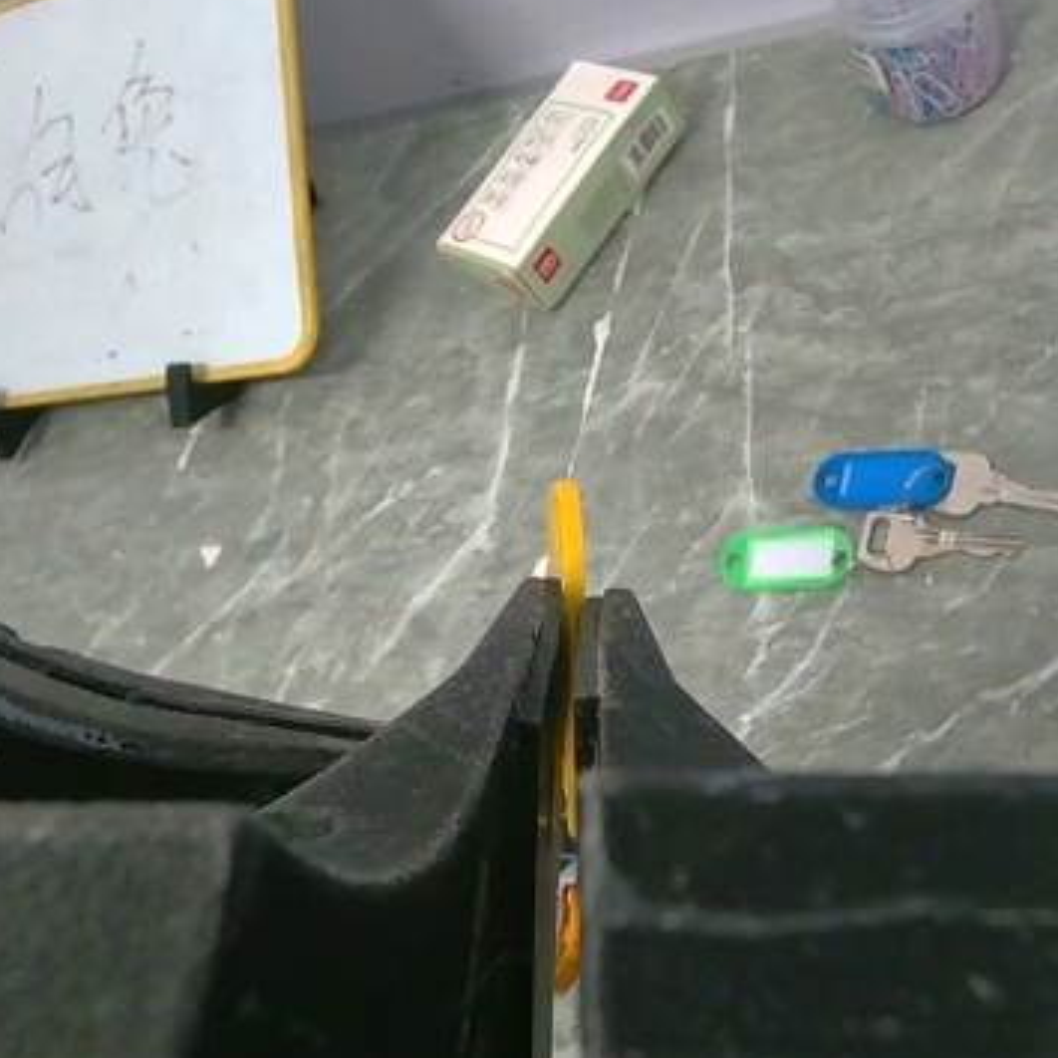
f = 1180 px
Would you need to add to the yellow-framed whiteboard at pixel (x=97, y=132)'s x-coordinate to reach the centre's x?
A. yes B. no
A
To retreat from the yellow-framed whiteboard at pixel (x=97, y=132), should a gripper at the image's centre head left or right in the picture?
A. left B. right
B
If the camera swivels sideways, in which direction, right or left, is the green plastic key tag at pixel (x=766, y=560) lost before it is ever centred?
A. right B. left
B
